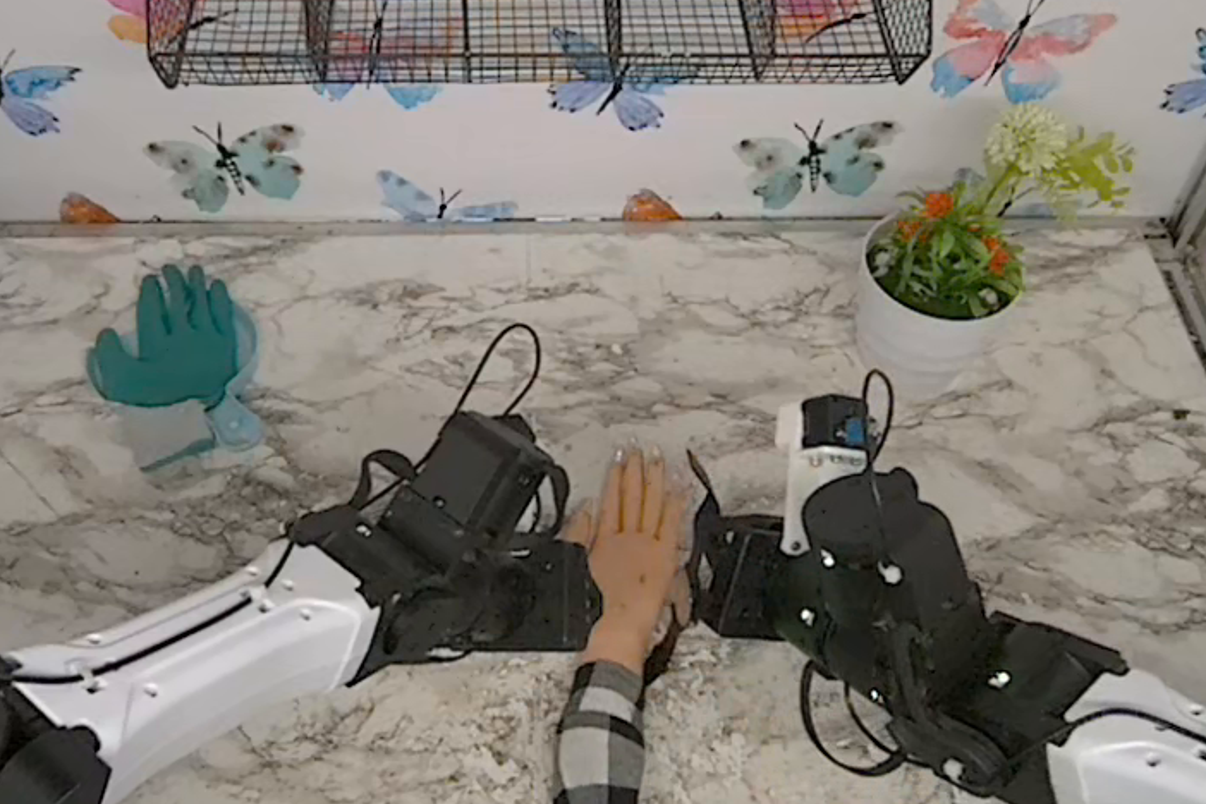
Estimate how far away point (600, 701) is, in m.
0.882
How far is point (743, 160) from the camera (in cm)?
122.1
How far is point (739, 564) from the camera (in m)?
0.725
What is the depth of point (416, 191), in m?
1.249
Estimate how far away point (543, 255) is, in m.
1.224
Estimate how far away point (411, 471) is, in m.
0.711
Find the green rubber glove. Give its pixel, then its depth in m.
(198, 341), 1.141 m
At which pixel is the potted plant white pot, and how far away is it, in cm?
(944, 268), 100.0 cm
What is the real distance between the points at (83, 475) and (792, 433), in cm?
60.5
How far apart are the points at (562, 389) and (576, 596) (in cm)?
34.0
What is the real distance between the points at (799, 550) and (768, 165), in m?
0.574
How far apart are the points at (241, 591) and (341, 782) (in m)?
0.379
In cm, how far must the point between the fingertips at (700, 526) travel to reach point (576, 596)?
9.8
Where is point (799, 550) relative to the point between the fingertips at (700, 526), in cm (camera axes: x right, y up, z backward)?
4.2, 0.0, 9.8
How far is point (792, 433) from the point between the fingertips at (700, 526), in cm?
11.4
